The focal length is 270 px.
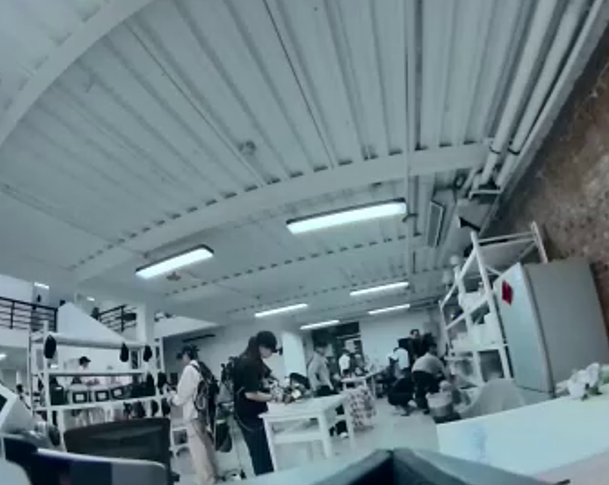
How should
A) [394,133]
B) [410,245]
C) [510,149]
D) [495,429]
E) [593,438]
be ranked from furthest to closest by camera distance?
[410,245] → [394,133] → [510,149] → [495,429] → [593,438]

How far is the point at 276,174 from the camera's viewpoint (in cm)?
291.4

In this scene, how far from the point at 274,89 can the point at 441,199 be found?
209.3 cm

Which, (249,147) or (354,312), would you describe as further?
(354,312)

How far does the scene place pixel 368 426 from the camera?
3.76 meters

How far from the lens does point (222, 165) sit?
8.914 feet

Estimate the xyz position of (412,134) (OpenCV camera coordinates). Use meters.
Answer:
(0.923, -1.031, 2.395)

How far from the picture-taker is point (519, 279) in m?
1.38

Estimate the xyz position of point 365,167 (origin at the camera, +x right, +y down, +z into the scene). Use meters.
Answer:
(0.566, -0.757, 2.712)

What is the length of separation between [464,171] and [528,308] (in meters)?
2.05

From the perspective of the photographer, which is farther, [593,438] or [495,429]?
[495,429]

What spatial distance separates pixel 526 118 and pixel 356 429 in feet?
14.99

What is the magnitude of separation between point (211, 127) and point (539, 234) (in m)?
2.91

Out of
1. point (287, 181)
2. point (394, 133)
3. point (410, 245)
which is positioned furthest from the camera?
point (410, 245)

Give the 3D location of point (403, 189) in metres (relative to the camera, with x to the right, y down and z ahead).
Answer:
(1.127, -0.670, 3.151)

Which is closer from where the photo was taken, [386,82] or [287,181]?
[386,82]

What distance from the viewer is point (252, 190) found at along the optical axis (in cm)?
305.9

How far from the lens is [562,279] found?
123.7 centimetres

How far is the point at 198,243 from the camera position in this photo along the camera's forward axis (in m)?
3.92

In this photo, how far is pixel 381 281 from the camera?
5.11 m

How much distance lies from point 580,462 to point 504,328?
5.234 feet

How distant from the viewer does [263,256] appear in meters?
4.57

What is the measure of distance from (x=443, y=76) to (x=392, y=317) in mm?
4428
